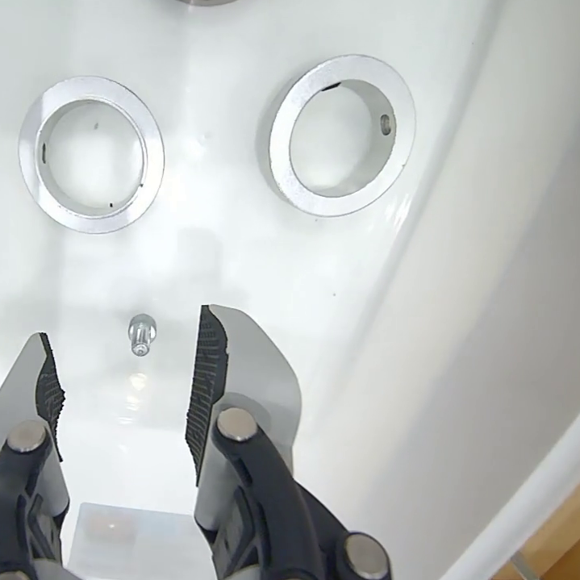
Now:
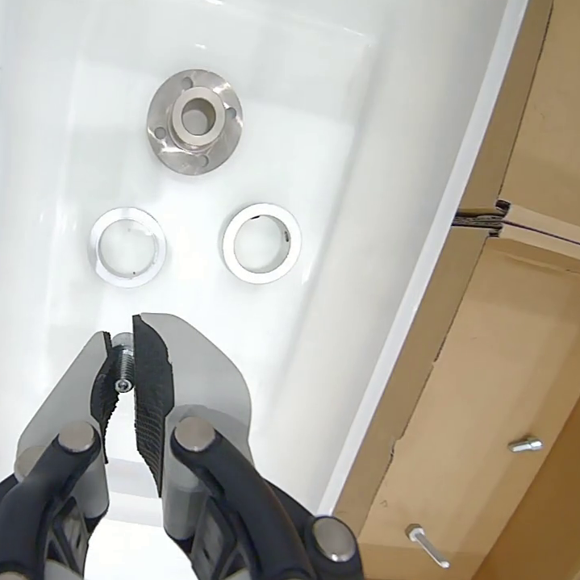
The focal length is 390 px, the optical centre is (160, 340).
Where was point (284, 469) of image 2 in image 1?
[339, 476]
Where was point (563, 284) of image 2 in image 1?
out of view
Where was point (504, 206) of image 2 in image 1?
out of view
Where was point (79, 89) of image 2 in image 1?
out of view
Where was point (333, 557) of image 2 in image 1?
on the gripper
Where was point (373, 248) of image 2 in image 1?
[524, 149]
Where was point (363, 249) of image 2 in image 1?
[508, 150]
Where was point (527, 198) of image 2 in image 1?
out of view
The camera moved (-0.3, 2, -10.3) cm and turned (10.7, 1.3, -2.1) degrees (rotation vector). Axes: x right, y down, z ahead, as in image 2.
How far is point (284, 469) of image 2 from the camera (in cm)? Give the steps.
Same point in image 1: (339, 476)
Lens distortion: small
Without the rotation = (339, 476) rotated by (-10.7, -1.3, 2.1) degrees = (337, 570)
Parallax in y = 570 − 469 = 101 px
Pixels from centre = 570 − 340 = 230 px
Depth = (focal length × move down − pixels from centre × move ahead) / parallax = (390 × 2 − 230 × (-10.3)) / 101 = (780 − (-2369)) / 101 = 3149 / 101 = 31.2 cm
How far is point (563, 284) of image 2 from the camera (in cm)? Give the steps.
Same point in image 1: out of view, so can't triangulate
Depth ≈ 26.5 cm
